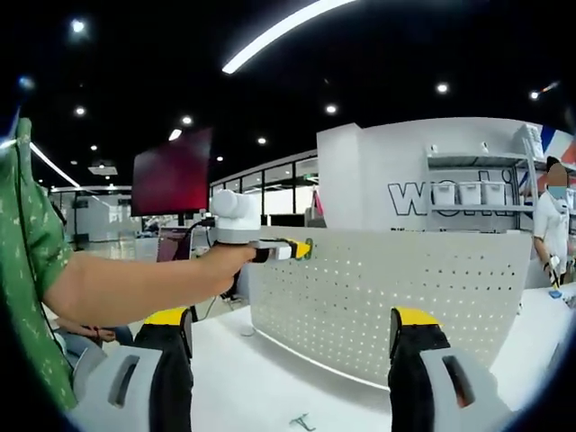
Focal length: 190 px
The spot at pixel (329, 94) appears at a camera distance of 249 centimetres.
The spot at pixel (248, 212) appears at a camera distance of 26 centimetres.
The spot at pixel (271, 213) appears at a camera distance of 468 centimetres.
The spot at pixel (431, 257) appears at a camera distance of 24 centimetres.
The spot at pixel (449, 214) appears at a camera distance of 184 centimetres.
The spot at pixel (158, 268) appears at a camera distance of 20 centimetres.
